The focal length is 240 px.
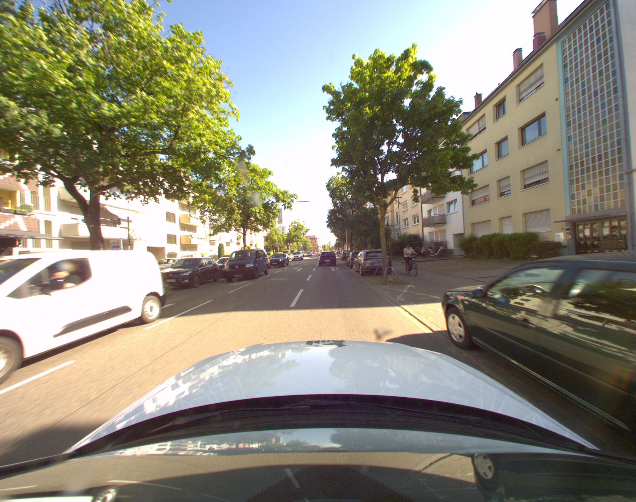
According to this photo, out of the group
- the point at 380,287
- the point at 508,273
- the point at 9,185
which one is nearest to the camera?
the point at 508,273

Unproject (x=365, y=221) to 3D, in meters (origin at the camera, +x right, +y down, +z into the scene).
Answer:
(3.82, -2.47, 21.21)

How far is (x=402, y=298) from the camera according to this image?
7.36m

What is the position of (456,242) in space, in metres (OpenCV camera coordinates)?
(13.57, -0.71, 24.05)

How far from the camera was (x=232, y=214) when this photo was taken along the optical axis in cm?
2067

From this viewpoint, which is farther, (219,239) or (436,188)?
(219,239)

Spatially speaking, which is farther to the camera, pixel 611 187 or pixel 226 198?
pixel 226 198

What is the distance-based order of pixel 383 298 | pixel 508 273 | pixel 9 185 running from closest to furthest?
pixel 508 273
pixel 383 298
pixel 9 185

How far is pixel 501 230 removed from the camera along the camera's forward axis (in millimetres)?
17474

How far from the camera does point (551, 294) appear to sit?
2.11 metres

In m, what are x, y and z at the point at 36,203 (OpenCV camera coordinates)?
(-20.69, -3.29, 17.20)

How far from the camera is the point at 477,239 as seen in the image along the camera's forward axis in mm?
19473

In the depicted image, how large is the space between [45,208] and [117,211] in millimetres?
4310

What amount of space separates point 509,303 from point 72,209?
26757 mm

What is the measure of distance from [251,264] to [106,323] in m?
10.3

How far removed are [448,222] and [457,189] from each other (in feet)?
51.0

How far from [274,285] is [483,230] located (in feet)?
59.6

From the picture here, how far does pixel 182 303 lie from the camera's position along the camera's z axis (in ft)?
26.8

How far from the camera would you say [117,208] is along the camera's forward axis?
2083cm

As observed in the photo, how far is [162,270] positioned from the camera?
634 centimetres

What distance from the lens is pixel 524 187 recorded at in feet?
50.5

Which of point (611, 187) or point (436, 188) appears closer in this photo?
point (436, 188)

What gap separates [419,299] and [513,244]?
12201 millimetres
